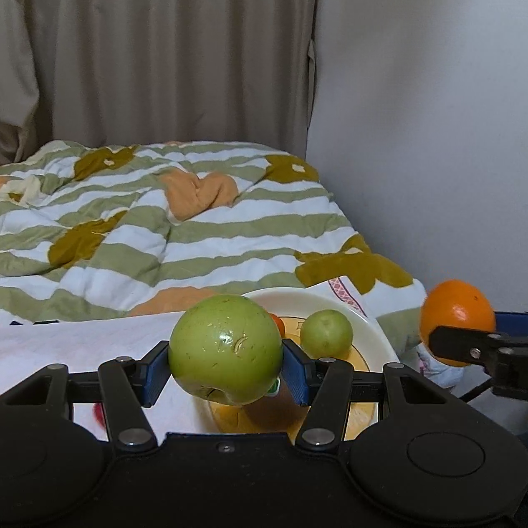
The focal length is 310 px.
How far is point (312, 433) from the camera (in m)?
0.064
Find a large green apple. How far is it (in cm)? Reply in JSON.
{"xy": [225, 346], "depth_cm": 12.3}
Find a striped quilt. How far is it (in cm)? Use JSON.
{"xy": [72, 233], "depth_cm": 68.8}
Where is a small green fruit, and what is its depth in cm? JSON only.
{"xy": [327, 332], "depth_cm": 27.2}
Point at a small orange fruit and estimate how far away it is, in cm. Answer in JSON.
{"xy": [455, 302], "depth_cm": 15.2}
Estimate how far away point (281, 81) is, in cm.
114.5
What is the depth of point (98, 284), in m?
0.550
